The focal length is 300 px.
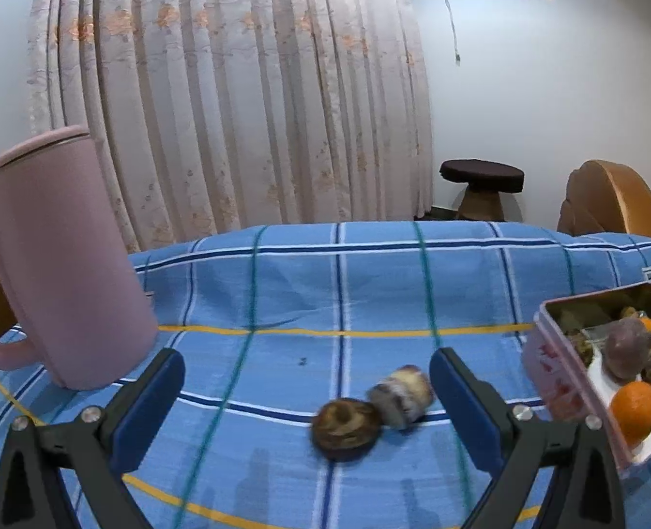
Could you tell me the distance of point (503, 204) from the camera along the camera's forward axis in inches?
82.53

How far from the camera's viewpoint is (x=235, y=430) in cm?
16.2

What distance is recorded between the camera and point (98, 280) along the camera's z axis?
0.608 feet

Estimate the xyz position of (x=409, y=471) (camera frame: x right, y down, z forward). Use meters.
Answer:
(0.050, 0.116, 0.132)

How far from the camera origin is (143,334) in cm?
23.3

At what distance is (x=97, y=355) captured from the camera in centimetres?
18.5

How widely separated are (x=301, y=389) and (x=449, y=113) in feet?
8.12

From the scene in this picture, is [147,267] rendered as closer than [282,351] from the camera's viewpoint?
No

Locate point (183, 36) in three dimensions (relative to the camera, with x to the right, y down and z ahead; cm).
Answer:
(-44.0, -74.2, 65.9)

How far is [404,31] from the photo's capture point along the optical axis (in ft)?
5.30

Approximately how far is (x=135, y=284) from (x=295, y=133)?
108.6cm

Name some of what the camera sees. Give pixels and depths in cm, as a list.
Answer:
- matt pink plastic jug (58, 264): 15.2 cm

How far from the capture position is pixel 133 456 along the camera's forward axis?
0.188 ft

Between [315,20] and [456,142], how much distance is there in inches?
61.47

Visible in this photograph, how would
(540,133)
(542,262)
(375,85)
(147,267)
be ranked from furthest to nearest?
(540,133), (375,85), (147,267), (542,262)

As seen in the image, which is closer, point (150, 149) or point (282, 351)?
point (282, 351)

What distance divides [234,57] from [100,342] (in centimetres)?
106.0

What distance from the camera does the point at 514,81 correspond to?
1.59 metres
